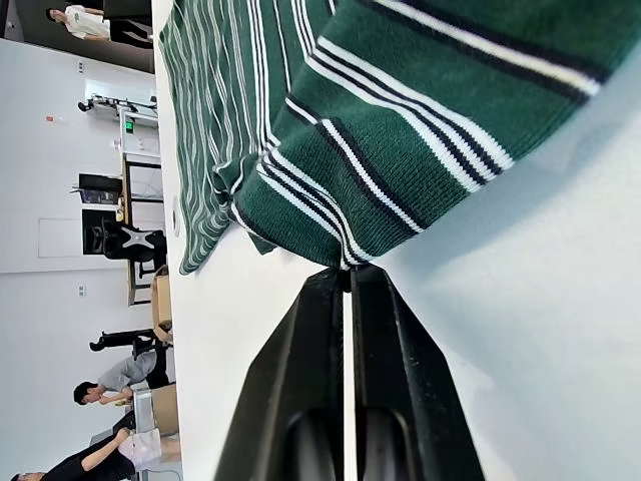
- When you look at this photo, can you tell me which of the two, the spot at 315,305 or the spot at 287,32, is positioned farther away from the camera that took it? Reply in plain English.
- The spot at 287,32.
- Please report the distance between the lens and the spot at 358,61. [cm] Reply in plain English.
- Maybe 9.0 centimetres.
- For the spot at 578,301 and the spot at 467,315, which is farther from the camera? Reply in plain English.
- The spot at 467,315 is further.
